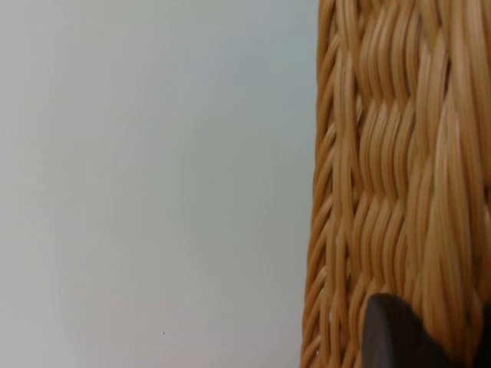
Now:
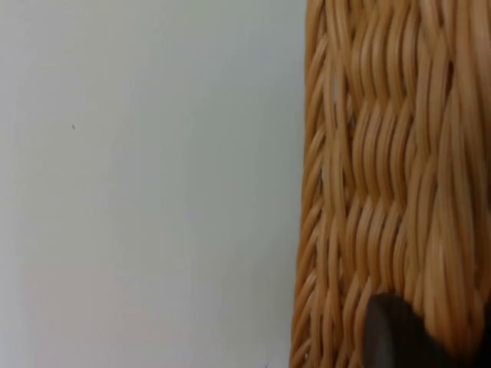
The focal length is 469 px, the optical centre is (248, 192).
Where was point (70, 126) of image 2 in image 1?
[156, 327]
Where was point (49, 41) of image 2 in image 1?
[151, 258]
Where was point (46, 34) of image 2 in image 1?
[149, 252]
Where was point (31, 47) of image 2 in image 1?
[136, 263]
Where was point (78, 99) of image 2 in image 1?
[166, 304]
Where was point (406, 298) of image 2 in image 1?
on the gripper
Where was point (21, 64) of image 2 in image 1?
[127, 276]
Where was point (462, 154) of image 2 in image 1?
moved
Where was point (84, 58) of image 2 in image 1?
[174, 271]
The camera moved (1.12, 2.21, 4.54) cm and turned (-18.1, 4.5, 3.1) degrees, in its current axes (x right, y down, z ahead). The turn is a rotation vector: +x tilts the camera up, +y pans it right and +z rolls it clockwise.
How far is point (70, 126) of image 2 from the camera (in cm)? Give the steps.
Same point in image 1: (156, 327)
Lens distortion: small
With the camera's turn undone = (156, 327) rotated by (18.1, -4.5, -3.1) degrees = (125, 182)
Disparity in y = 182 - 126 = 56 px
Pixels from centre = 182 - 192 = -10 px
Depth = (focal length * move down - pixels from centre * move ahead) / disparity = (469 * 2.21 - (-10) * 4.54) / 56 = (1036.49 - (-45.4)) / 56 = 1081.89 / 56 = 19.3 cm
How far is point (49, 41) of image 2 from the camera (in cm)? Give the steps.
Same point in image 1: (151, 258)
Lens distortion: small
With the camera's turn undone = (151, 258) rotated by (18.1, -4.5, -3.1) degrees = (111, 115)
Disparity in y = 115 - 41 = 74 px
Pixels from centre = 115 - 192 = -77 px
Depth = (focal length * move down - pixels from centre * move ahead) / disparity = (469 * 2.21 - (-77) * 4.54) / 74 = (1036.49 - (-349.58)) / 74 = 1386.07 / 74 = 18.7 cm
